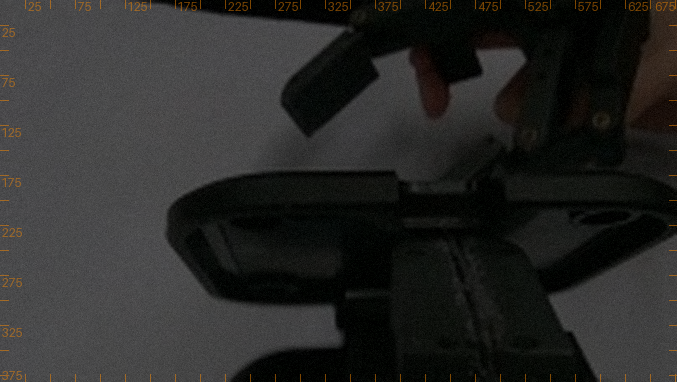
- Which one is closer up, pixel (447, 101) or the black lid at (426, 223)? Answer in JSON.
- {"result": "black lid at (426, 223)"}
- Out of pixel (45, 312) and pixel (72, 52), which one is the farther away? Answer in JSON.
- {"result": "pixel (72, 52)"}
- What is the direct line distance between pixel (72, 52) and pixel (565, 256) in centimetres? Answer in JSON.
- {"result_cm": 36.2}
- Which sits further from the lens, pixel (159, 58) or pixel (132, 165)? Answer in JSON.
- {"result": "pixel (159, 58)"}
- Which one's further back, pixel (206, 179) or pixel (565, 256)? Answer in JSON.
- {"result": "pixel (206, 179)"}
